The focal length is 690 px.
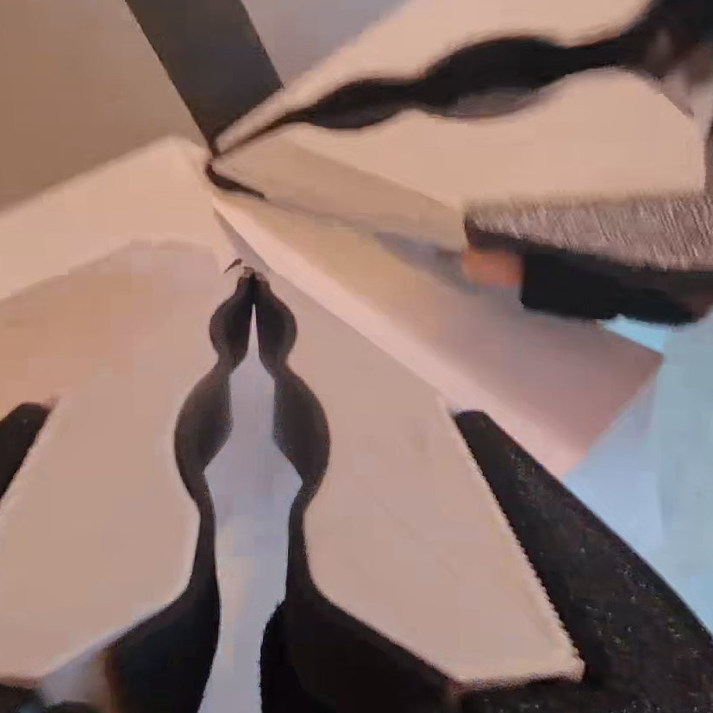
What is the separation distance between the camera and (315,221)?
194 millimetres

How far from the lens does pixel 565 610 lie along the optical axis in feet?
0.242

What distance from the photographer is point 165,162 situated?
0.161 meters

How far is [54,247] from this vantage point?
141 millimetres

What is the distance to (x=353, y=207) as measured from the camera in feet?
0.493

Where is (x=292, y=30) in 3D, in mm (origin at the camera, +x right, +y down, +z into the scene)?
(-20, -91, 192)

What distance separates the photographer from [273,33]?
0.187 meters

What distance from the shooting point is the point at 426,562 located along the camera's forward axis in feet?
0.252

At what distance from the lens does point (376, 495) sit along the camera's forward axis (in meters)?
0.085

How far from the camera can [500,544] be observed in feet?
0.263
